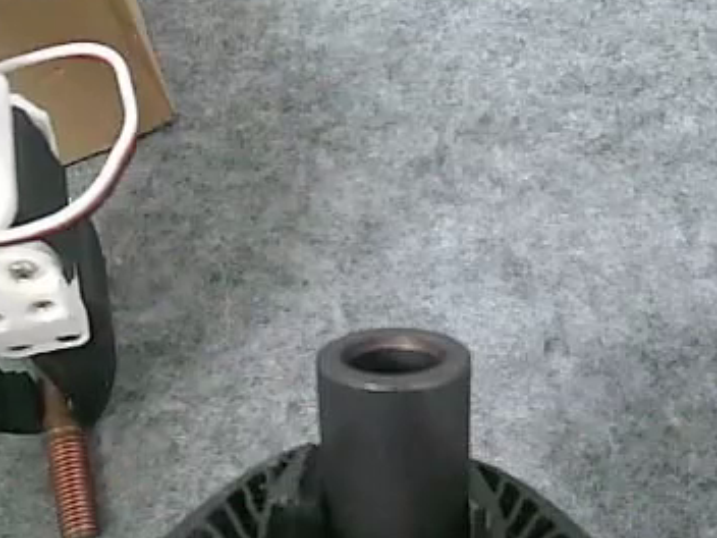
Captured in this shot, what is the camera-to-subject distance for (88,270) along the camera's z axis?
21.0 centimetres

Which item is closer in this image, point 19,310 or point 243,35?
point 19,310

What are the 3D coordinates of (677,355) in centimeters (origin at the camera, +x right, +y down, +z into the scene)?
(8.5, 2.3, 23.7)

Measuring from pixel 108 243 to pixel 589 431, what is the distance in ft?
0.508

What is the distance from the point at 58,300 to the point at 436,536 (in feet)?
0.340

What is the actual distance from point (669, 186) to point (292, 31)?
137 mm

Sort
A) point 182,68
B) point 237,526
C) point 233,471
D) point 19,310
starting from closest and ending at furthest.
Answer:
point 237,526
point 19,310
point 233,471
point 182,68

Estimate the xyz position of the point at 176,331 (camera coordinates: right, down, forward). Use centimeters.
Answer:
(-5.2, 1.8, 26.9)

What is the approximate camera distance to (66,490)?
241mm

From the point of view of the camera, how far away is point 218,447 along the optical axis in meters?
0.249

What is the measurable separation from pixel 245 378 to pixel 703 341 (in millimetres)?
126

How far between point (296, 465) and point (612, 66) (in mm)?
204

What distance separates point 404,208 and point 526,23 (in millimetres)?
79

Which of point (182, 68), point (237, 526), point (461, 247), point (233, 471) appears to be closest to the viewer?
point (237, 526)

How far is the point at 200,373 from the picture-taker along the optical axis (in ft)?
0.857

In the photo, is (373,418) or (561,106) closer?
(373,418)

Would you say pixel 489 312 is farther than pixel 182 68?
No

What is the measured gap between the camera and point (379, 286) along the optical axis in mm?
264

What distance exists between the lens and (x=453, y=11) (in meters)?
0.311

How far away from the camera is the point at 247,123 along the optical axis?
0.303m

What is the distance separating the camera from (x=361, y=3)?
1.051ft

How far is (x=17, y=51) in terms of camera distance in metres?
0.266

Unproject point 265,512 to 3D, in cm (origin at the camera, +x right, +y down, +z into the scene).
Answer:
(-1.2, 3.1, 11.6)
